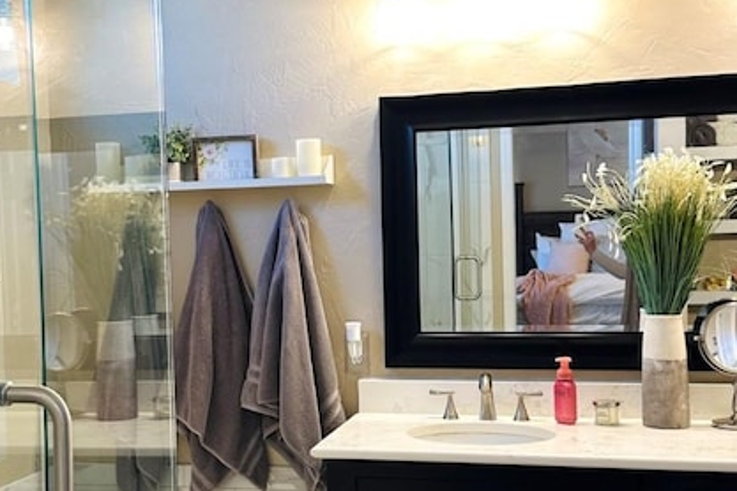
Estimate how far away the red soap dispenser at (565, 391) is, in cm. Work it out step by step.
Edges: (564, 356), (565, 426)
Physical span ≈ 18.9 cm
Span in the image = √((565 − 564)² + (426 − 356)²) = 70 px
Focal length ≈ 1030 px
Depth = focal length × physical span / span in the image = 1030 × 18.9 / 70 = 278.1 cm
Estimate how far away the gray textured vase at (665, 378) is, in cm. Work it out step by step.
Edges: (664, 315), (665, 430)
Physical span ≈ 29.9 cm
Span in the image = √((665 − 664)² + (430 − 315)²) = 115 px
Depth = focal length × physical span / span in the image = 1030 × 29.9 / 115 = 267.8 cm
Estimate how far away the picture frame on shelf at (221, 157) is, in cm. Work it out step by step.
Edges: (193, 158), (257, 158)
Physical span ≈ 19.2 cm
Span in the image = 257 − 193 = 64 px
Depth = focal length × physical span / span in the image = 1030 × 19.2 / 64 = 309.0 cm
